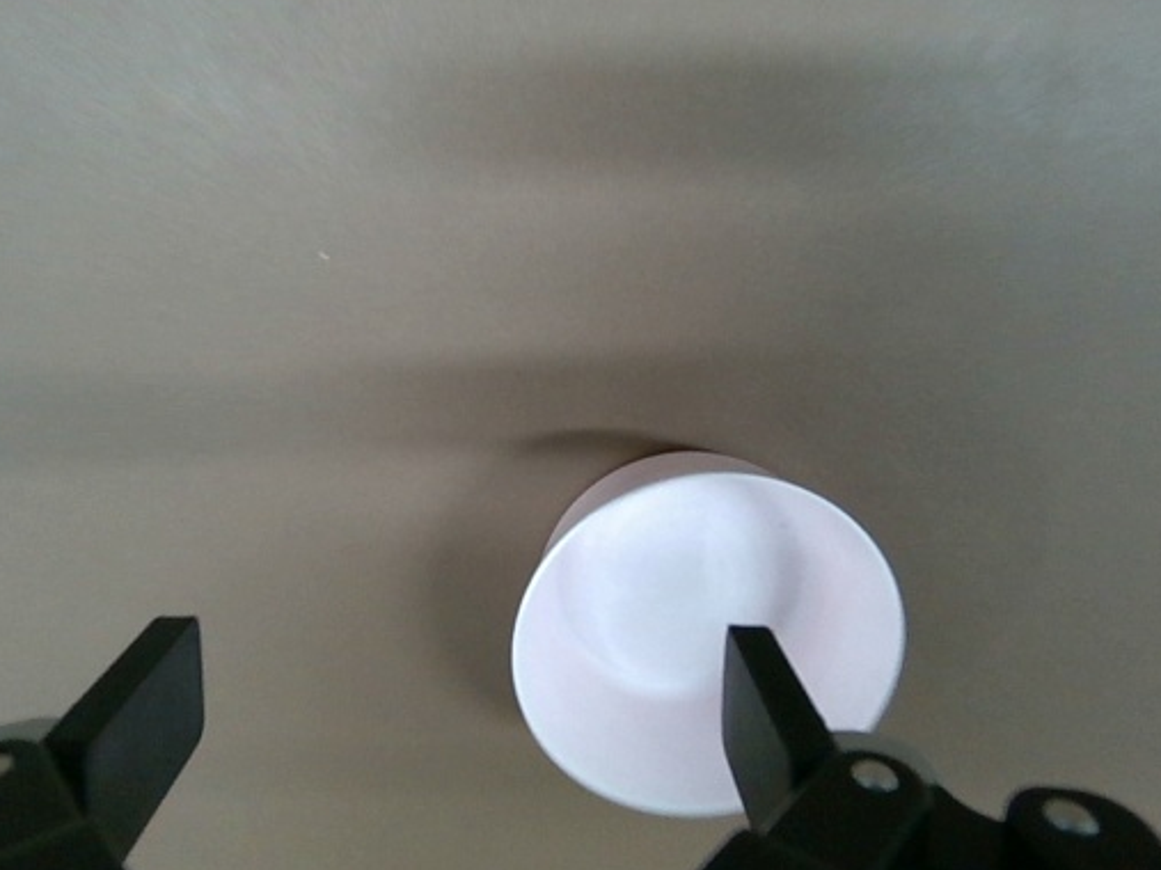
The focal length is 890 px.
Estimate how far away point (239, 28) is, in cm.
26.4
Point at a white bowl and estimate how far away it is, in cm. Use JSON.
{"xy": [688, 546], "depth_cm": 31.0}
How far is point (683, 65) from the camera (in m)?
0.269
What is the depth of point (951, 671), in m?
0.326
